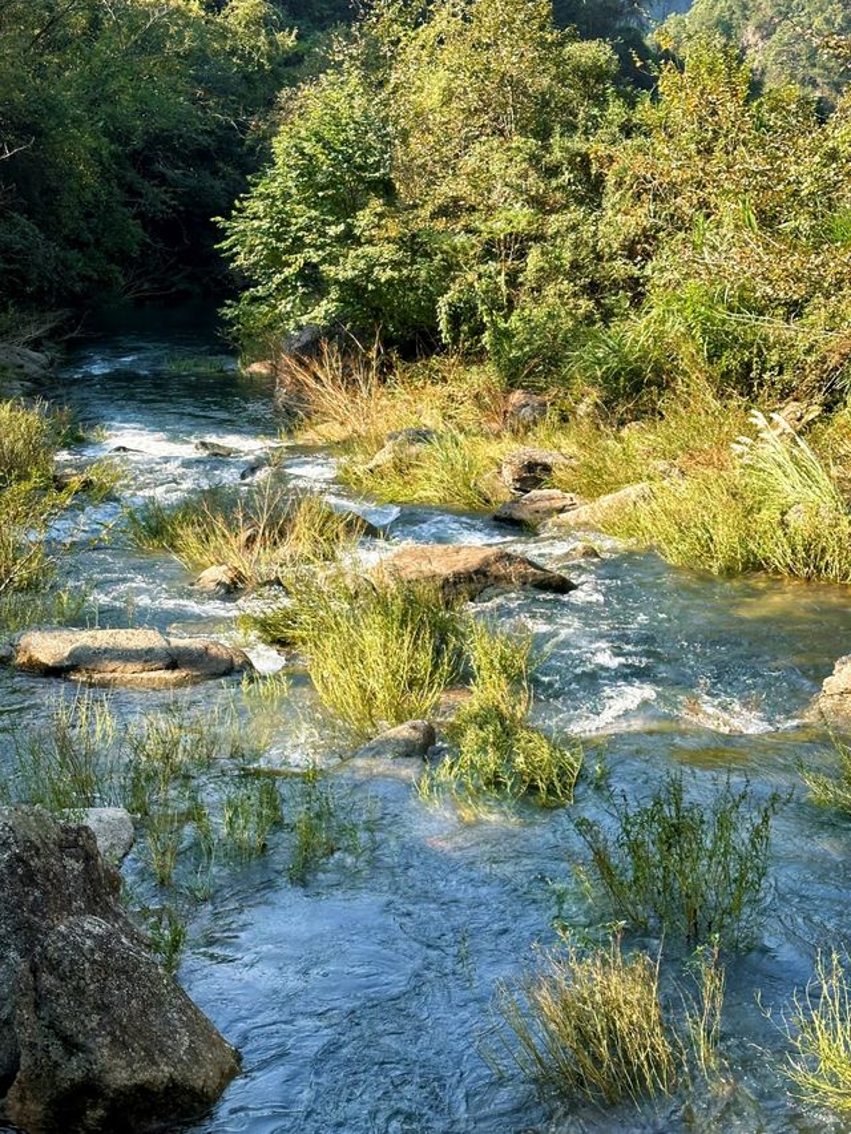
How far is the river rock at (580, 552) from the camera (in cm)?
1042.2
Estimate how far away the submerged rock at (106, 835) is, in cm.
511.7
